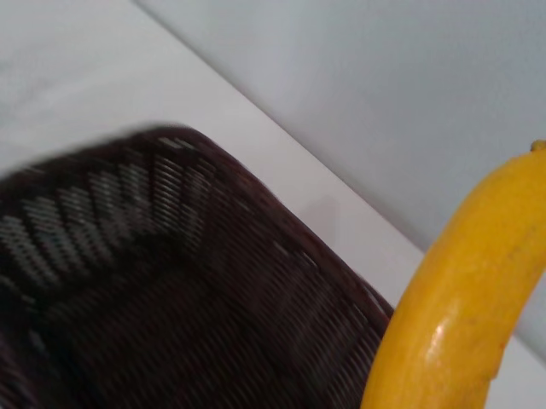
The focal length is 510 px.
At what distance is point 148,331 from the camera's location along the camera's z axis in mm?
451

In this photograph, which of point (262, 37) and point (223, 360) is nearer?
point (223, 360)

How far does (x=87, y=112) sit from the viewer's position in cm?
62.7

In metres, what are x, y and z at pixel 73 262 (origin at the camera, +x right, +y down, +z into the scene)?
(-0.179, 0.049, 0.454)

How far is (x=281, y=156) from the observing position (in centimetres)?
65.3

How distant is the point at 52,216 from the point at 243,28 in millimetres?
374

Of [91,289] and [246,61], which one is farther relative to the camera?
[246,61]

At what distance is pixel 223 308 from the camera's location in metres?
0.479

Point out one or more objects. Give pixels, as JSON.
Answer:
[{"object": "banana", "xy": [461, 298]}]

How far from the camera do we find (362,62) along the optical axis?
55.6 centimetres

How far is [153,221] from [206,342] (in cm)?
12.6

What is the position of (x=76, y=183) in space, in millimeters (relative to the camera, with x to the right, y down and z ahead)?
(-158, -17, 405)

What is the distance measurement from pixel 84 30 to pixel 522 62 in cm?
57.8

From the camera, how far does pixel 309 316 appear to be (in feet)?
1.416

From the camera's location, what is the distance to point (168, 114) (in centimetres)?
65.5

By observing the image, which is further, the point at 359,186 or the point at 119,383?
the point at 359,186

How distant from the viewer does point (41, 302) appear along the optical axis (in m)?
0.448

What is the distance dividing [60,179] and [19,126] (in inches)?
9.63
